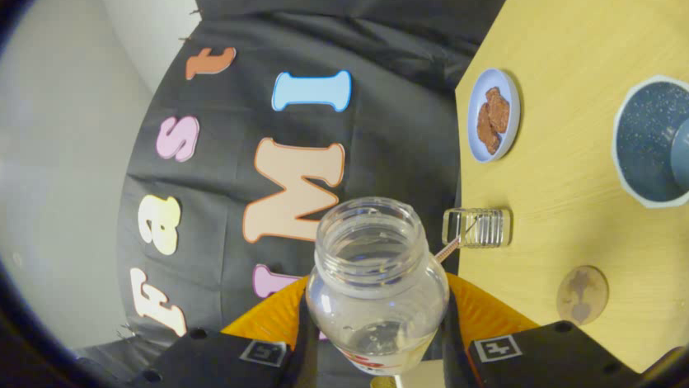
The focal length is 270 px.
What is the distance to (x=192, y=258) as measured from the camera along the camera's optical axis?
2.548 ft

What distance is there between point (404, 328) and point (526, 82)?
1.431ft

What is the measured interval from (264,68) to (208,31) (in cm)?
58.7

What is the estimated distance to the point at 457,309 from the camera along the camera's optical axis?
0.098 metres

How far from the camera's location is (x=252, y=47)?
966 millimetres

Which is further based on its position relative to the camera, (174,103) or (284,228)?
(174,103)

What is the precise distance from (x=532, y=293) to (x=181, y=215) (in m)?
0.968

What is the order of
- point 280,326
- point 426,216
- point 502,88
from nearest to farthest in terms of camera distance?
point 280,326 < point 502,88 < point 426,216

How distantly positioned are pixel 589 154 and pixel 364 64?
81.4 cm

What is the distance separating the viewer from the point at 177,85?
962 mm

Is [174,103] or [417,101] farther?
[174,103]

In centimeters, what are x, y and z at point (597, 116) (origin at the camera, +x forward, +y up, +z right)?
(17.8, 8.7, 26.3)

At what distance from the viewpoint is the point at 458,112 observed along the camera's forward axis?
0.644 m

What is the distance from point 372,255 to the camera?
103mm

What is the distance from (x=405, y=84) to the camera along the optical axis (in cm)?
78.5

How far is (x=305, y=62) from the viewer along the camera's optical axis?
0.892 meters

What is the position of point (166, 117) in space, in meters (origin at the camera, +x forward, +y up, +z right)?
(0.922, 0.336, -0.770)
